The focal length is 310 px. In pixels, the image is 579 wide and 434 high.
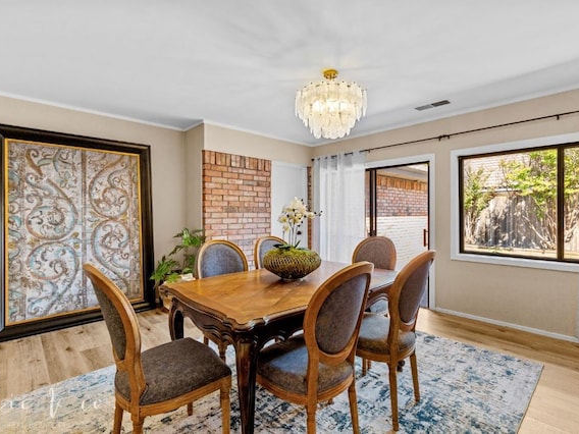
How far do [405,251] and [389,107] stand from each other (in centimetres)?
230

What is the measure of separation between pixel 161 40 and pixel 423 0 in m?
1.68

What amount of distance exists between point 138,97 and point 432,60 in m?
2.79

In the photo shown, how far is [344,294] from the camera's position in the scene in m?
1.42

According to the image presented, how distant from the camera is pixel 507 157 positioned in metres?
3.42

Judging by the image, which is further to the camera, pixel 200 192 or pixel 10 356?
pixel 200 192

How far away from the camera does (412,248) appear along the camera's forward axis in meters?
4.80

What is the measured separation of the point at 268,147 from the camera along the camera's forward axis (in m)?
4.68

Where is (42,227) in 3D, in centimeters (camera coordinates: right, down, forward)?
(-258, 11, 317)

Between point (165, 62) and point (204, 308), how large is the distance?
1.97 meters

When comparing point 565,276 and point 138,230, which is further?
point 138,230

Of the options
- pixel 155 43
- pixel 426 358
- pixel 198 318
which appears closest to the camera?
pixel 198 318

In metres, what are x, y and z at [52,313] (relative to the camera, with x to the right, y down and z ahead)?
(-2.50, 1.02, 3.21)

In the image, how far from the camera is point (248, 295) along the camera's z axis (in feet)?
5.93

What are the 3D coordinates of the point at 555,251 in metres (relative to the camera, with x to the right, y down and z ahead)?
(2.68, 0.34, 3.12)

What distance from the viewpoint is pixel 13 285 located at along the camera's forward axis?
301 centimetres

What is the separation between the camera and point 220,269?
2.59 m

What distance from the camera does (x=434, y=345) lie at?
2.85m

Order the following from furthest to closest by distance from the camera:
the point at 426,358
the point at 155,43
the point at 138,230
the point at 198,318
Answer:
1. the point at 138,230
2. the point at 426,358
3. the point at 155,43
4. the point at 198,318

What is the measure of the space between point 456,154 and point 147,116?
3.76m

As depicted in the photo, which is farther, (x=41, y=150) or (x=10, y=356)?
(x=41, y=150)

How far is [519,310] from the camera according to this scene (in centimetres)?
323

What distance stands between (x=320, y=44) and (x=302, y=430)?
2.46 metres
